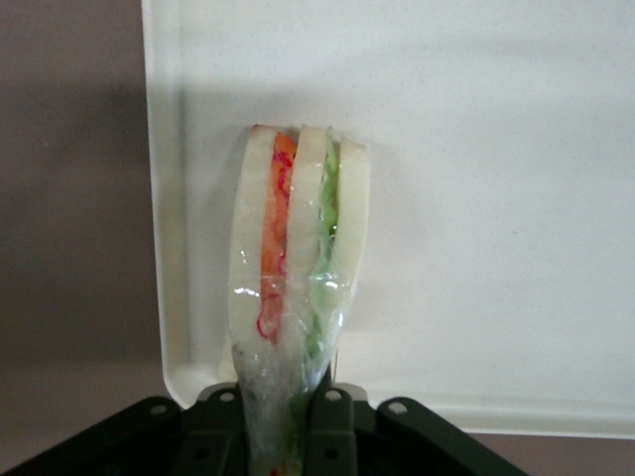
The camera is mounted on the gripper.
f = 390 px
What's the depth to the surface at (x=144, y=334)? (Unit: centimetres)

21.6 centimetres

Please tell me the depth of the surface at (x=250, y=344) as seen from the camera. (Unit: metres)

0.120 metres

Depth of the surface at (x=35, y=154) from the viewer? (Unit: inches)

6.9 inches

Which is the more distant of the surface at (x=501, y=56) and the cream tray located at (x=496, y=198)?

The cream tray located at (x=496, y=198)

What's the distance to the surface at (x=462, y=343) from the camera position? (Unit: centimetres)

22.6 centimetres

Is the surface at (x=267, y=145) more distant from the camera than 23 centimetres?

No

